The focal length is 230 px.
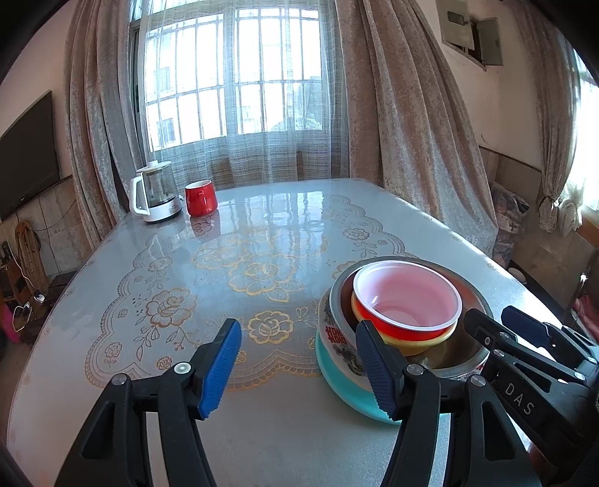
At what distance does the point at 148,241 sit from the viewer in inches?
19.58

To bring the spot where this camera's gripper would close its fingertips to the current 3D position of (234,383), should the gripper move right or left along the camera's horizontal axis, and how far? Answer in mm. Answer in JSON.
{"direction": "left", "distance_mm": 67}

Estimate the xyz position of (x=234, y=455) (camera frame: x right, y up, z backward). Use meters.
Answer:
(-0.056, -0.172, -0.144)

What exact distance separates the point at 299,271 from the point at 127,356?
29.4cm

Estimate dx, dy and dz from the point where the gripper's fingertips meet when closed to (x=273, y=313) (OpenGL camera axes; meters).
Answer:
(-0.033, -0.034, -0.167)

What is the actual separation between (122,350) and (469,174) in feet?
5.154

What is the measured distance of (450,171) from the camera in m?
0.951

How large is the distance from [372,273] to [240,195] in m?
0.614

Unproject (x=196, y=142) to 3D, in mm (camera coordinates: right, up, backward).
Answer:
(-477, 558, -900)

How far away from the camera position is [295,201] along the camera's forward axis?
65.7cm

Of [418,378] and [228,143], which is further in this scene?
[228,143]

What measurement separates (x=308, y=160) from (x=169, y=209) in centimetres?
74.3

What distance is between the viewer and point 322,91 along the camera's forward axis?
91.7 cm

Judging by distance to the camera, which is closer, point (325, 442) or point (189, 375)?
point (189, 375)

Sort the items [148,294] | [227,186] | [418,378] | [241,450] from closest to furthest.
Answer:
[418,378] → [241,450] → [148,294] → [227,186]

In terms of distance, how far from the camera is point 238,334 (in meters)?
0.110

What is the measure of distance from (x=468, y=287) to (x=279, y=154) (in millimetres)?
1021

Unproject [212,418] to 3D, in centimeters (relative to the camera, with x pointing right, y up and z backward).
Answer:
(-8.3, -15.3, -17.5)

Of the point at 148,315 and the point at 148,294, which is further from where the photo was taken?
the point at 148,294

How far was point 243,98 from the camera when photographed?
0.949 m

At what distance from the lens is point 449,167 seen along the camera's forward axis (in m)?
0.943

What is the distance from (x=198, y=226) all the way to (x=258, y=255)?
0.780 ft

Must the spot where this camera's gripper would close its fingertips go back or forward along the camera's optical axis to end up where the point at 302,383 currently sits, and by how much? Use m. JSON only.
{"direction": "forward", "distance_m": 0.081}

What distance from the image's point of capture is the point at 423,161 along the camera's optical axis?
2.781ft

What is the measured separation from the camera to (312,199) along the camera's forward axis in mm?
673

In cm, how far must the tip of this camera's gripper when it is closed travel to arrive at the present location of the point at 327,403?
12.2

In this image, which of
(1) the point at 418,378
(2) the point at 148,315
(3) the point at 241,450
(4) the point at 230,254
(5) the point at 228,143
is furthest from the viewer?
(5) the point at 228,143
